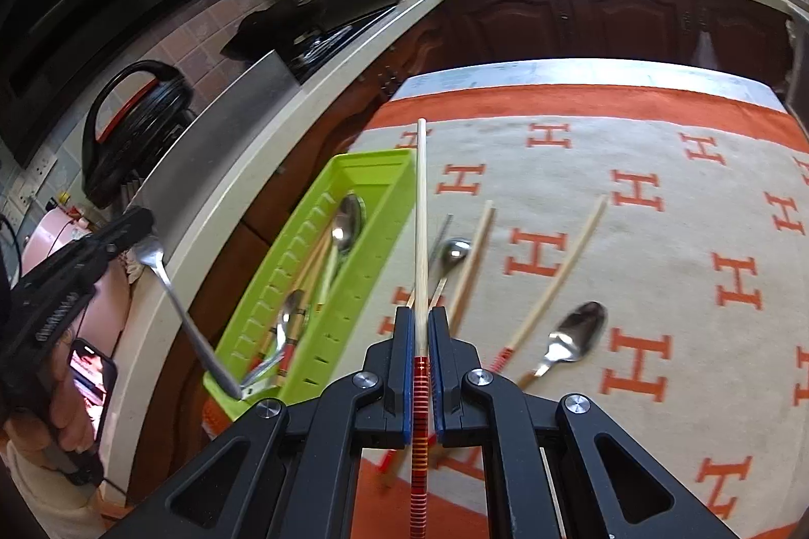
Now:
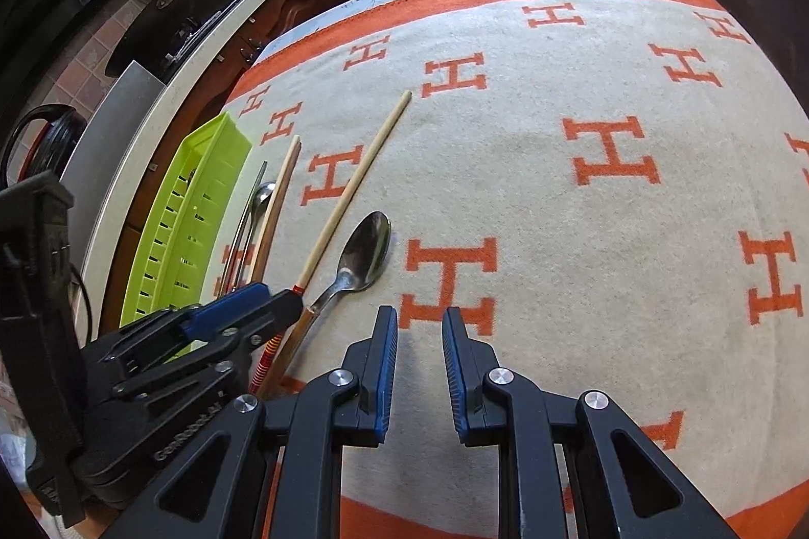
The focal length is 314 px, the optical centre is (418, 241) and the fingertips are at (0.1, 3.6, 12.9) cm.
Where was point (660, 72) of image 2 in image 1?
[770, 220]
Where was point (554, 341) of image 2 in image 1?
[695, 408]
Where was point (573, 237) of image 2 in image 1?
[713, 341]
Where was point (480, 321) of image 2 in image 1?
[656, 392]
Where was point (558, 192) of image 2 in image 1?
[708, 309]
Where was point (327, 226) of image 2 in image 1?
[542, 301]
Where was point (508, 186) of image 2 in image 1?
[679, 299]
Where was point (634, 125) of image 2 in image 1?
[752, 265]
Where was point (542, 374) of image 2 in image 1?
[687, 428]
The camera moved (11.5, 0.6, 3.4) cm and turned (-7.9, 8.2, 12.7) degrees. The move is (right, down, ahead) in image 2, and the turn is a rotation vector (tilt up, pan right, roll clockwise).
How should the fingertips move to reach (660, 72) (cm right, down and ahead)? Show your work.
Same point in image 1: (770, 220)
Lens distortion: large, but it has little effect on this depth
Corrected for the turn = (770, 220) rotated by (7.9, -8.2, -12.7) degrees = (676, 117)
Disparity in y = 117 − 72 = 45 px
Pixels from centre = 117 − 241 = -124 px
Depth = (focal length × move down − pixels from centre × move ahead) ÷ disparity = (314 × 0.6 − (-124) × 3.4) ÷ 45 = (188.4 − (-421.6)) ÷ 45 = 610 ÷ 45 = 13.6 cm
Right of the camera ≈ 15.8 cm
Down from the camera ≈ -11.0 cm
From the fingertips = (right, down, depth) − fingertips = (15.8, -11.0, 13.6) − (0.1, 3.6, 12.9) = (15.7, -14.6, 0.7) cm
Between the fingers? no
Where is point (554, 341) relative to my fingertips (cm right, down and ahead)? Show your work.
Same point in image 1: (695, 408)
Lens distortion: too large to triangulate
Estimated depth ≈ 11.7 cm
Right of the camera ≈ 5.6 cm
Down from the camera ≈ 4.2 cm
From the fingertips = (right, down, depth) − fingertips = (5.6, 4.2, 11.7) − (0.1, 3.6, 12.9) = (5.5, 0.6, -1.2) cm
Between the fingers? no
